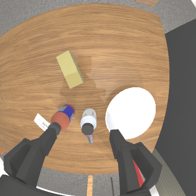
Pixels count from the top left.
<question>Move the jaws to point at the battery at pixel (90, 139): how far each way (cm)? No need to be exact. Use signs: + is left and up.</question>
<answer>-1, -15</answer>
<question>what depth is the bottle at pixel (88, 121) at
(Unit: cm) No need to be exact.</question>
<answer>22</answer>
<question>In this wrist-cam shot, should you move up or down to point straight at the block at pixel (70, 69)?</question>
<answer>up</answer>
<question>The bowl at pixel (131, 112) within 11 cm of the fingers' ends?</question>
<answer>no</answer>
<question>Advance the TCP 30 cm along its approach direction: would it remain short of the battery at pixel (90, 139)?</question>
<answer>no</answer>
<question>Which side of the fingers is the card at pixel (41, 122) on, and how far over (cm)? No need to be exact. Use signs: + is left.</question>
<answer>19</answer>
